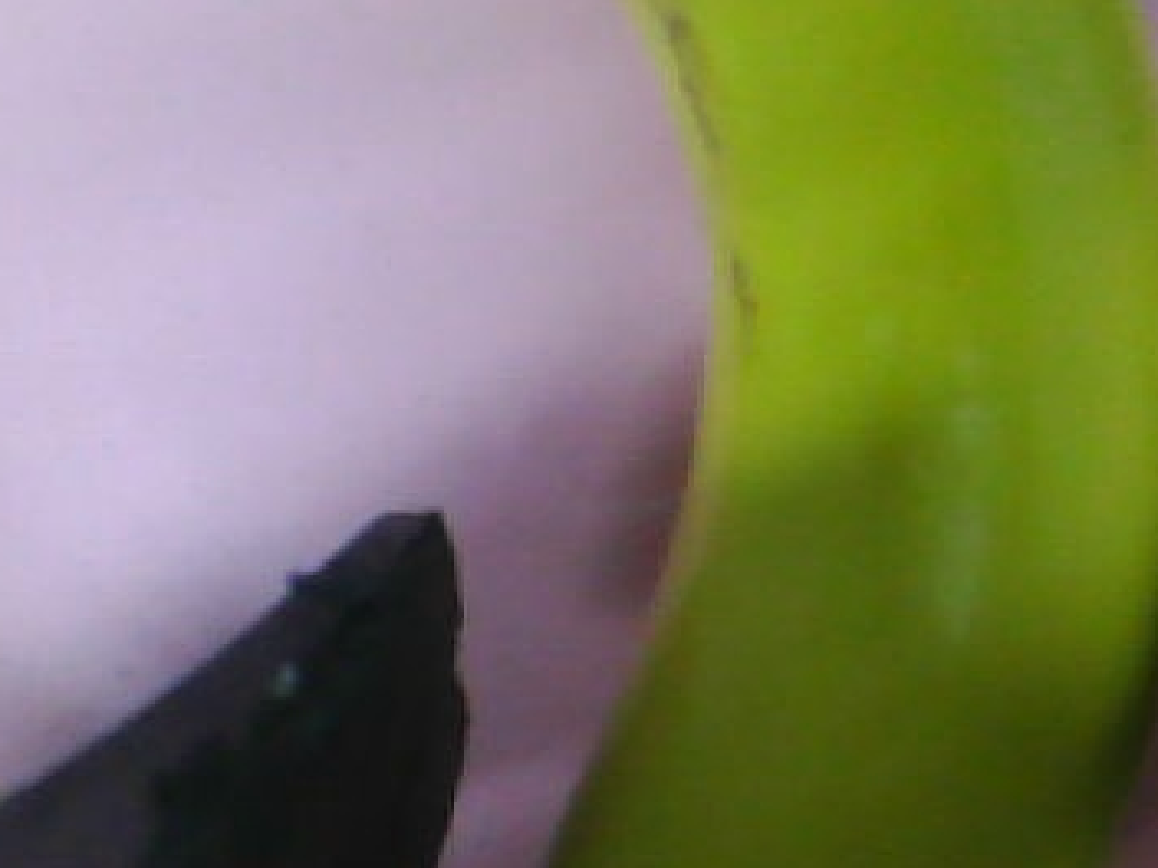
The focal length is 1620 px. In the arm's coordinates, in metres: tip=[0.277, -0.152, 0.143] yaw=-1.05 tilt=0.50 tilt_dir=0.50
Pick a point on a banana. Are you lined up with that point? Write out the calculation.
Banana: pixel (837, 830)
Spot straight below the gripper: (809, 697)
Offset right in the picture ≈ 0.001 m
Offset up in the picture ≈ -0.008 m
Picture right, in the arm's axes = (cos(yaw), sin(yaw)) = (cos(-1.05), sin(-1.05)) = (0.498, -0.867)
Picture up, in the arm's axes = (-sin(yaw), cos(yaw)) = (0.867, 0.498)
Move = offset right * picture right + offset up * picture up = 0.001 * (0.498, -0.867) + (-0.008) * (0.867, 0.498) = (-0.006, -0.005) m
Goal = tip + move = (0.277, -0.152) + (-0.006, -0.005) = (0.271, -0.157) m
Length of the move = sqrt((-0.006)^2 + (-0.005)^2) = 0.008 m
Lined up (within 0.02 m)? 0.008 < 0.02, so yes
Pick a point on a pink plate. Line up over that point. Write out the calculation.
Pink plate: pixel (225, 195)
Spot straight below the gripper: (809, 697)
Offset right in the picture ≈ -0.053 m
Offset up in the picture ≈ 0.038 m
Picture right, in the arm's axes = (cos(yaw), sin(yaw)) = (cos(-1.05), sin(-1.05)) = (0.498, -0.867)
Picture up, in the arm's axes = (-sin(yaw), cos(yaw)) = (0.867, 0.498)
Move = offset right * picture right + offset up * picture up = -0.053 * (0.498, -0.867) + 0.038 * (0.867, 0.498) = (0.007, 0.065) m
Goal = tip + move = (0.277, -0.152) + (0.007, 0.065) = (0.284, -0.087) m
Length of the move = sqrt(0.007^2 + 0.065^2) = 0.065 m
Lined up before the move (within 0.02 m)? 0.065 >= 0.02, so no
